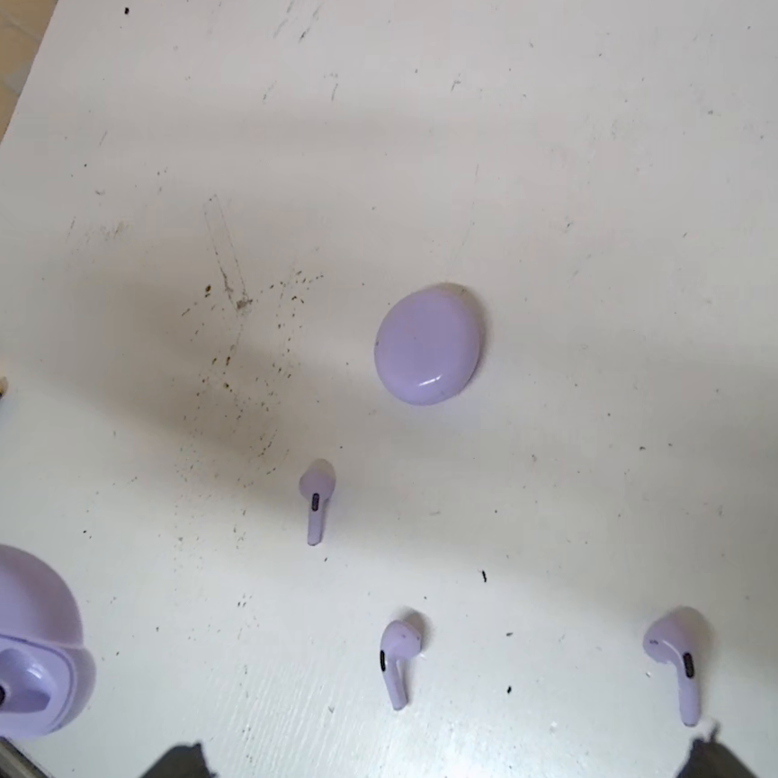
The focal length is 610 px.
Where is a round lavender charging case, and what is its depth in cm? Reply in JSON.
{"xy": [432, 328], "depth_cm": 26.3}
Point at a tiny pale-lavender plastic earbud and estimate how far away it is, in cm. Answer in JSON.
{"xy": [666, 639], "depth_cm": 20.5}
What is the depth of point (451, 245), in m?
0.293
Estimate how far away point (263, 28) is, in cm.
39.7
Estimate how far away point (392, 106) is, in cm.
33.1
